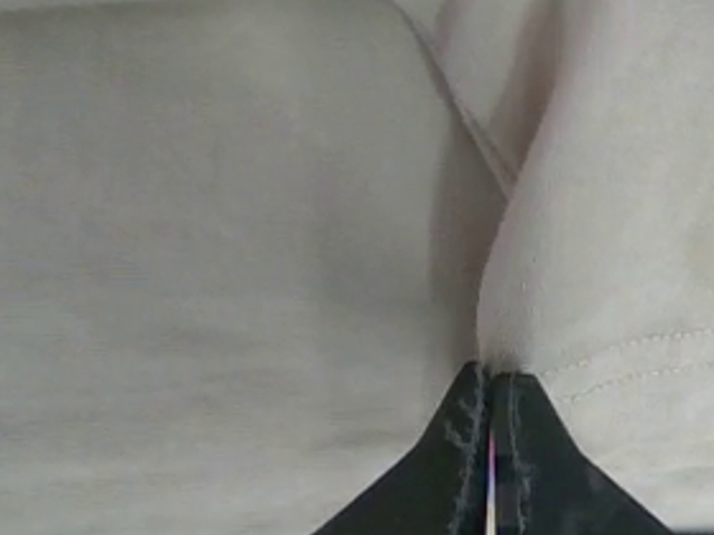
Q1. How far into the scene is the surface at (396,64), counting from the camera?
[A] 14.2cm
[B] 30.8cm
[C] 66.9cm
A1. [A] 14.2cm

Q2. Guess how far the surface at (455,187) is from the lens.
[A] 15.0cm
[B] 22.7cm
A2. [A] 15.0cm

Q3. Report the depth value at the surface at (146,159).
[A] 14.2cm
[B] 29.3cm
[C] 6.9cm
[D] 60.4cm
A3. [A] 14.2cm

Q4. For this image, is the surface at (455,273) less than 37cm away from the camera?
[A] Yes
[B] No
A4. [A] Yes

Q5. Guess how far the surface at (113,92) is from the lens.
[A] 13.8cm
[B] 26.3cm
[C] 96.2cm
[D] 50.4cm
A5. [A] 13.8cm

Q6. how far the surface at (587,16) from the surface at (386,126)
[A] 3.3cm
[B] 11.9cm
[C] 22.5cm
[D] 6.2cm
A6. [A] 3.3cm

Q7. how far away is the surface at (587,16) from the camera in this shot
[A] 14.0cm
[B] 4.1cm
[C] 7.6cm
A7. [A] 14.0cm

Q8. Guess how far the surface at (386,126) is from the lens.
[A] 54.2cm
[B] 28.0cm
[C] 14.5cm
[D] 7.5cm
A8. [C] 14.5cm

